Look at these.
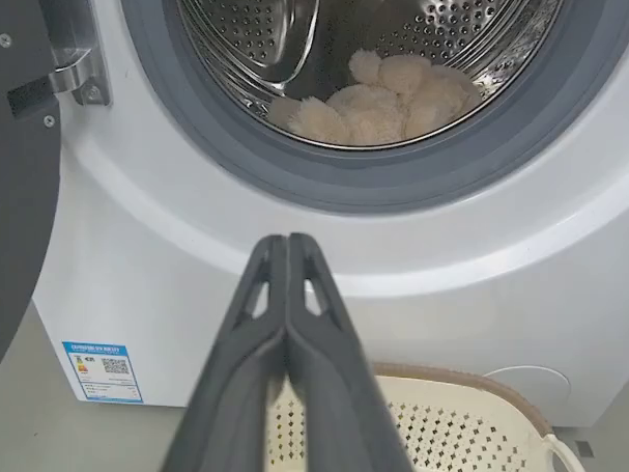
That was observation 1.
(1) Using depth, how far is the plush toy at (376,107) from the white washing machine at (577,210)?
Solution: 23.6cm
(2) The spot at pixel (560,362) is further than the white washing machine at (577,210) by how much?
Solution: 10.5cm
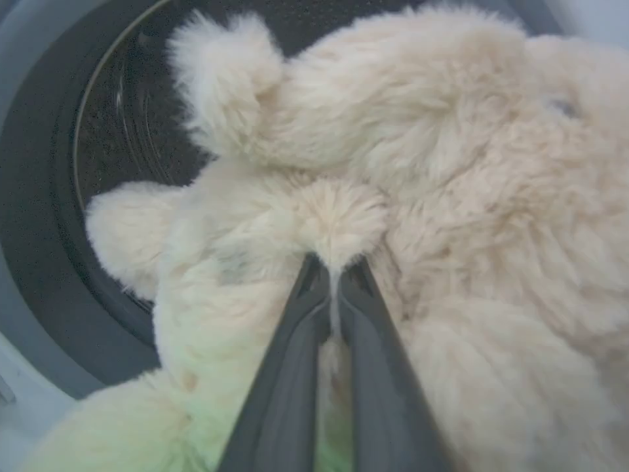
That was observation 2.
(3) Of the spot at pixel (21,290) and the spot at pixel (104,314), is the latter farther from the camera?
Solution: Yes
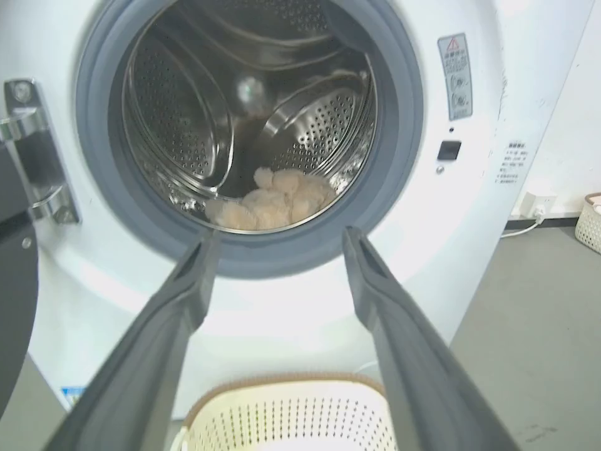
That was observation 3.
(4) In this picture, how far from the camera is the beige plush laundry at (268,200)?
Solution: 53.6cm
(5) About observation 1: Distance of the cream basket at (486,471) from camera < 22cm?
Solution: No
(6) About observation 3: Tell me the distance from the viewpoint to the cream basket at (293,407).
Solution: 47.1cm
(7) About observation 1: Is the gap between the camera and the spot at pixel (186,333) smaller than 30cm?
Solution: No
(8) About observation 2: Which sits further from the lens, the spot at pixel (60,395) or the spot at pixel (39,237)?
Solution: The spot at pixel (60,395)
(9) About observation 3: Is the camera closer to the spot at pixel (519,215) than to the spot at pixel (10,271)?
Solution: No
